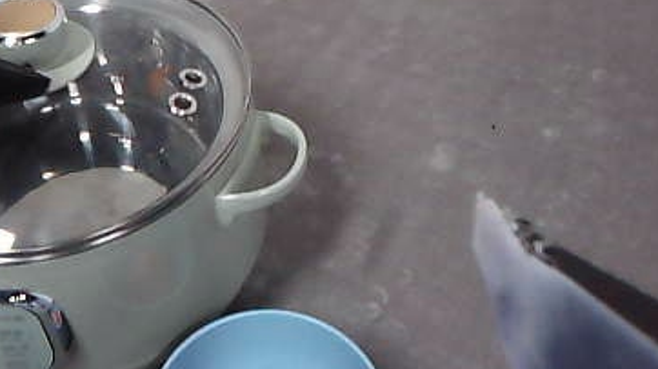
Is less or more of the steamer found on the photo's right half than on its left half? Less.
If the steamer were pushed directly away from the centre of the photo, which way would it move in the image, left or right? Left.
